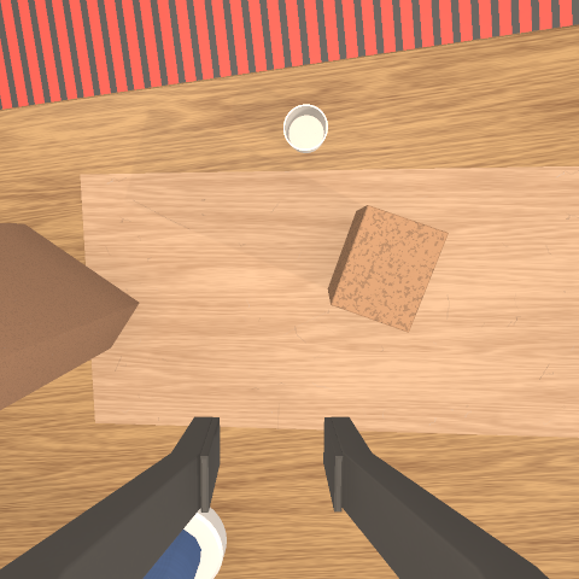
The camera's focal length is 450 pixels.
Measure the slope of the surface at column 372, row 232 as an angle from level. 0°
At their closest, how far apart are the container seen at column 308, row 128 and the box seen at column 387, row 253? 6.1 cm
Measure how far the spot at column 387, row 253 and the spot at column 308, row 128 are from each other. 14.8 cm
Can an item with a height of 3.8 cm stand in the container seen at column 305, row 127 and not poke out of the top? No
